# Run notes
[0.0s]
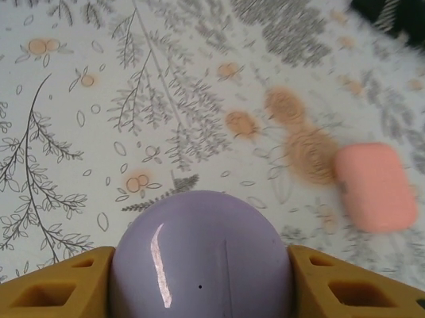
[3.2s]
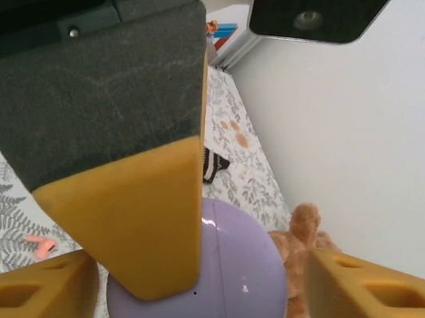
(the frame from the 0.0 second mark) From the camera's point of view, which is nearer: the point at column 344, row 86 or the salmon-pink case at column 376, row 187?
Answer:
the salmon-pink case at column 376, row 187
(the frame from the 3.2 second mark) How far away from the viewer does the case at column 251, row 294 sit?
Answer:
3.3 inches
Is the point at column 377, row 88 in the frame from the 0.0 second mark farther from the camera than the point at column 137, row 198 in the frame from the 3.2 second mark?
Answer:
yes
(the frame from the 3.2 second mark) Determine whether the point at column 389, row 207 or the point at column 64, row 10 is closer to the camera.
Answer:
the point at column 64, row 10
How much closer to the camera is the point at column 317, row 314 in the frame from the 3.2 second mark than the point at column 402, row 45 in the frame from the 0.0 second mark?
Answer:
7.9 inches
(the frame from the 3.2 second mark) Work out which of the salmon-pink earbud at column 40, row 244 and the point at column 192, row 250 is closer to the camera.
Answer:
the point at column 192, row 250
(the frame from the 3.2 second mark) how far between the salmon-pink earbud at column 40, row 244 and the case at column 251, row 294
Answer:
11.9 inches
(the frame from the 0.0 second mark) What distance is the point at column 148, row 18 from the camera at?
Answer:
9.3 inches
